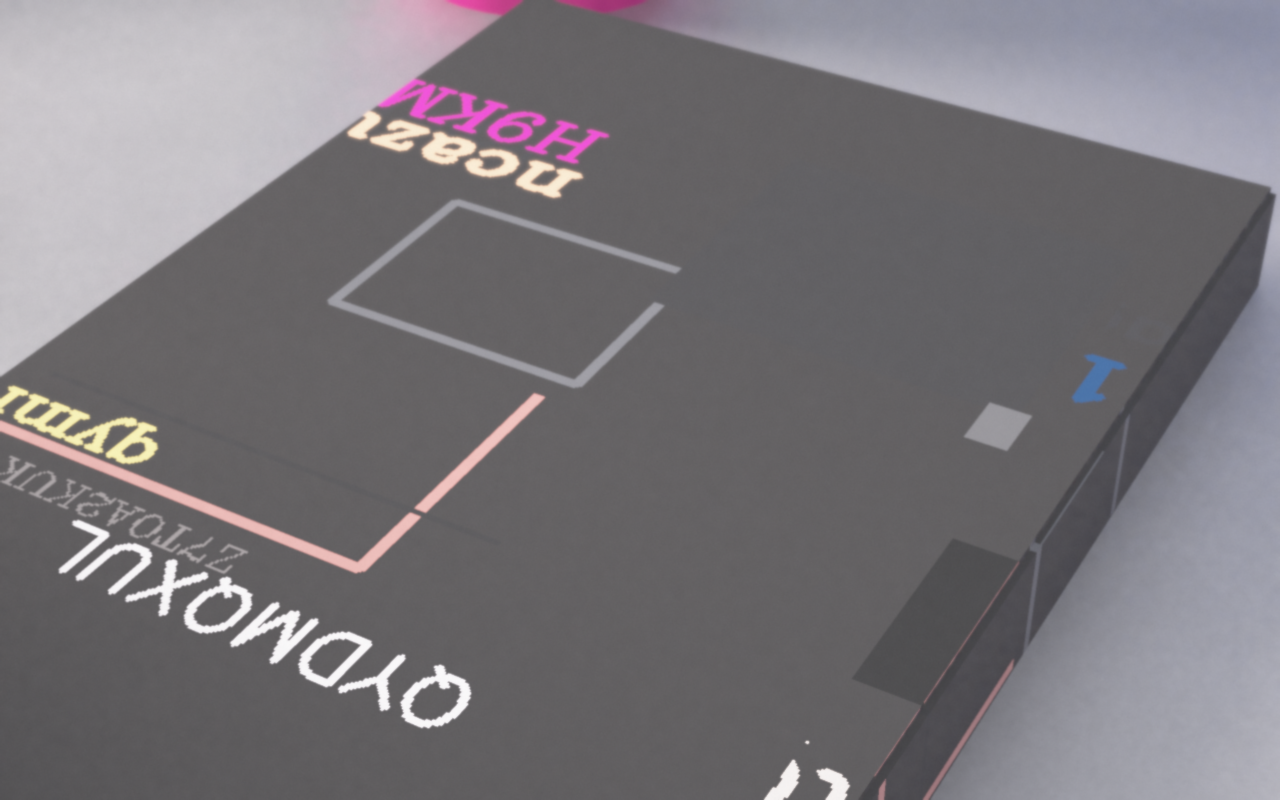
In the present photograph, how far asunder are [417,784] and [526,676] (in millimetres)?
21

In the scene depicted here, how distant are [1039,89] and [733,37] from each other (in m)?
0.06

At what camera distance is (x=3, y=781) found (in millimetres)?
252

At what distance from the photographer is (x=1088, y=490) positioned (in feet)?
0.99

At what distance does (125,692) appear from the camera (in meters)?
0.26

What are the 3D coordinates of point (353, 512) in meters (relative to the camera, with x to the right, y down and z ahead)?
(-0.038, 0.015, 0.291)

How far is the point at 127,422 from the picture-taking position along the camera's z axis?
30.7 centimetres

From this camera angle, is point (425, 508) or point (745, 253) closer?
point (425, 508)

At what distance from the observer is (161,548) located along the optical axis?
285 millimetres

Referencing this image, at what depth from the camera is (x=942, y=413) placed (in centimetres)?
30.9

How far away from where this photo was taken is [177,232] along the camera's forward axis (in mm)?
383

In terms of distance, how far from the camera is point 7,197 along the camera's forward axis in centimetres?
39.2

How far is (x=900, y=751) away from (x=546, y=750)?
4.1cm

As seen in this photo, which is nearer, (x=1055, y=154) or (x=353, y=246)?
(x=353, y=246)

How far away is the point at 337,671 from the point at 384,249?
0.311 ft

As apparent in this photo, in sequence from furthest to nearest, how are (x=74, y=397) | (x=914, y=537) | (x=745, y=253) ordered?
(x=745, y=253) → (x=74, y=397) → (x=914, y=537)

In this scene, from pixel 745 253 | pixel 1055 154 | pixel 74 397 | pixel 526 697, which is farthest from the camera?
pixel 1055 154

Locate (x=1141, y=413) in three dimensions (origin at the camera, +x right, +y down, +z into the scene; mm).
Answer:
(72, 2, 317)

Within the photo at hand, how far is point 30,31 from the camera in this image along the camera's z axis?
1.457 ft

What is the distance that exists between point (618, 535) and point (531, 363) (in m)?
0.04

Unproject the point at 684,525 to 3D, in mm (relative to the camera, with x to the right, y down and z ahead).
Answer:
(6, 16, 289)

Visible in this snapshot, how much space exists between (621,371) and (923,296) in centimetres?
4.9
